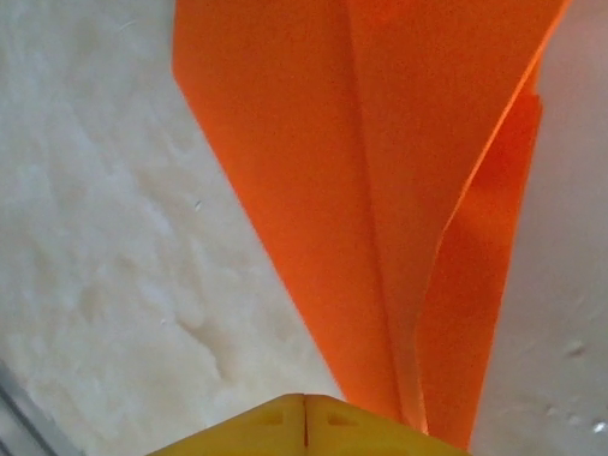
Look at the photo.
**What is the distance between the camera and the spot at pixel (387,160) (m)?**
0.104m

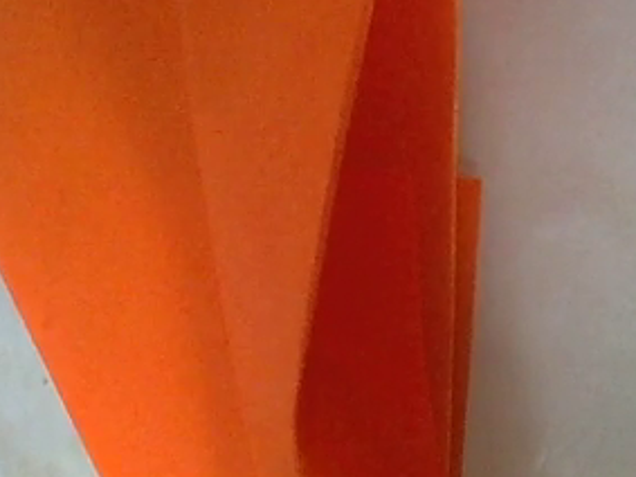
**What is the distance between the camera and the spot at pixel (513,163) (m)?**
0.091m

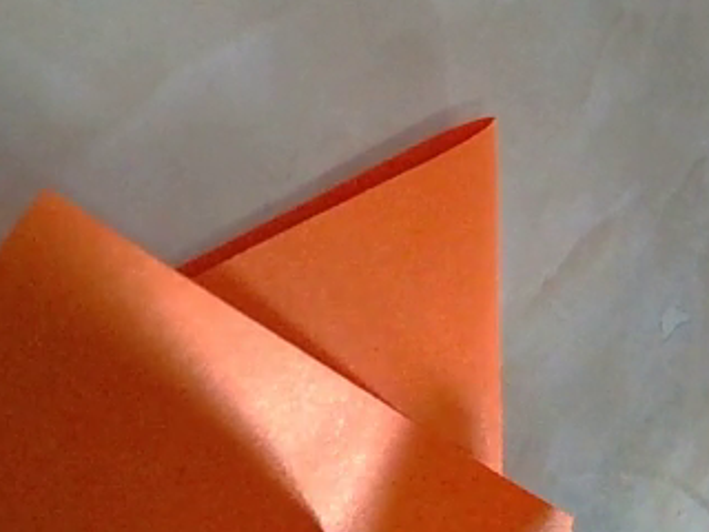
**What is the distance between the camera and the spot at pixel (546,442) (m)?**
0.132m

